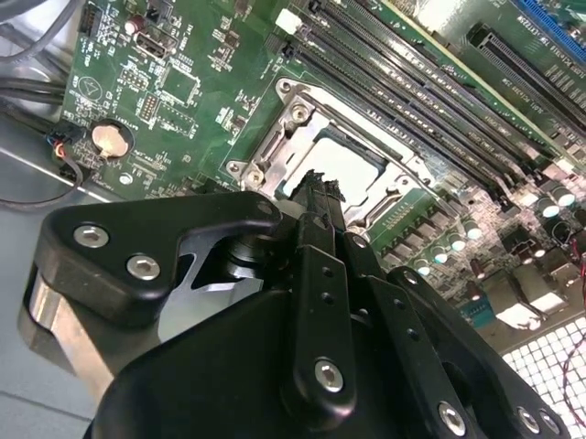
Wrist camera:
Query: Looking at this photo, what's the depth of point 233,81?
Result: Roughly 180 mm from the viewpoint.
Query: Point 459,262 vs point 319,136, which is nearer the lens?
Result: point 319,136
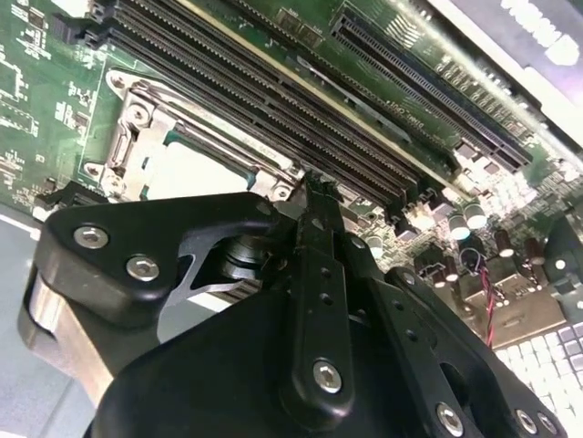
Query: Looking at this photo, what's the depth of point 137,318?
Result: Roughly 69 mm from the viewpoint.
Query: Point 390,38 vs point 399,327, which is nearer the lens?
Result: point 399,327
